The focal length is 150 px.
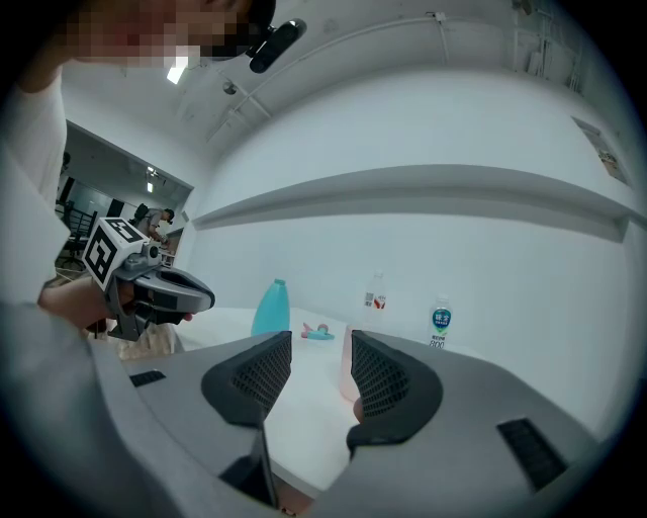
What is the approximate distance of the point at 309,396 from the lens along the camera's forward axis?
161 mm

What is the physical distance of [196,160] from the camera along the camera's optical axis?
2197 millimetres

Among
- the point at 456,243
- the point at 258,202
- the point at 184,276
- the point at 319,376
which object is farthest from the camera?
the point at 258,202

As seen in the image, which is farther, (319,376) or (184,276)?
(319,376)

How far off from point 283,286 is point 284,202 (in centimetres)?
101.7

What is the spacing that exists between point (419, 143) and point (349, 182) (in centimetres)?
42.9

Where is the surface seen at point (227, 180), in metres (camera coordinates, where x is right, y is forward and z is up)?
(-1.239, 1.694, 1.002)

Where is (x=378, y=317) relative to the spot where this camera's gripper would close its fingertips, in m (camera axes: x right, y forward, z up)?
(0.184, 0.338, -0.137)

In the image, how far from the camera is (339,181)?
2.706 ft

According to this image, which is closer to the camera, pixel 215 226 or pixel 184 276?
pixel 184 276

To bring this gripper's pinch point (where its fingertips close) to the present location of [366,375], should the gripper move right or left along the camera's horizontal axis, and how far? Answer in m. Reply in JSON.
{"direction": "right", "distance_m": 0.037}

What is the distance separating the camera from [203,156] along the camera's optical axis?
7.529 feet

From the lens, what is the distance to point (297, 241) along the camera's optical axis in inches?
39.57

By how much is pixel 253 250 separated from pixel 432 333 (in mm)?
1286

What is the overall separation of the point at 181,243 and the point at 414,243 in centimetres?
334.6

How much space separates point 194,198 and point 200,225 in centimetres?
61.8

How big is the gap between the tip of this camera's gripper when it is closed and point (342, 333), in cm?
43.3

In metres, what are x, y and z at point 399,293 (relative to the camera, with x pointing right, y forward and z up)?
(0.344, 0.624, -0.165)

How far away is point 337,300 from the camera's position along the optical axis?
29.98 inches

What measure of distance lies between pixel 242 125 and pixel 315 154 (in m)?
2.330

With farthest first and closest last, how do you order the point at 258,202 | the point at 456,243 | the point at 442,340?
the point at 258,202 > the point at 456,243 > the point at 442,340

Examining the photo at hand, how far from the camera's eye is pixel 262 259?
113.7 centimetres

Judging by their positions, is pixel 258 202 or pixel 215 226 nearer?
pixel 258 202

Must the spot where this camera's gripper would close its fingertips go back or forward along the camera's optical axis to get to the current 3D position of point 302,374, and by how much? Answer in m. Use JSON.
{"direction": "forward", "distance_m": 0.102}

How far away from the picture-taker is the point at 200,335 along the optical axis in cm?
23.2

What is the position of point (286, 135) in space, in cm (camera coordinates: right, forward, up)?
(-35.7, 126.5, 121.7)

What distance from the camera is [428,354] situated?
0.064 metres
